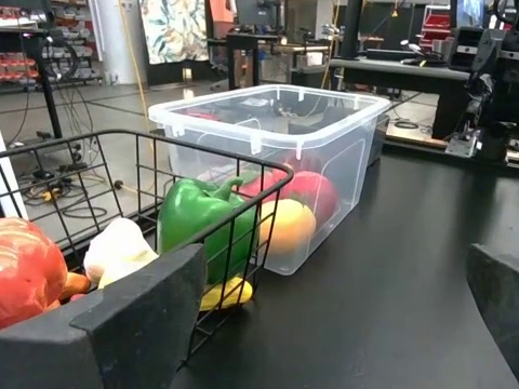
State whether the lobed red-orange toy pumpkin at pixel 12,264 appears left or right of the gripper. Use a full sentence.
Relative to the gripper, the lobed red-orange toy pumpkin at pixel 12,264 is on the left.
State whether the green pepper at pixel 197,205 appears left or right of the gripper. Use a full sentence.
Relative to the gripper, the green pepper at pixel 197,205 is on the left.
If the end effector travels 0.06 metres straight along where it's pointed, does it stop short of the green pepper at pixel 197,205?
Yep.
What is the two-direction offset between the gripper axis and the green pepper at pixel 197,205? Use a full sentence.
To center the green pepper at pixel 197,205 on the tool axis, the gripper moves 0.087 metres to the left and 0.033 metres down.
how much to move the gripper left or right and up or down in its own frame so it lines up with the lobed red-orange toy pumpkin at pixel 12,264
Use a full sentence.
To center the lobed red-orange toy pumpkin at pixel 12,264 on the tool axis, the gripper moves 0.163 metres to the left and 0.038 metres down.
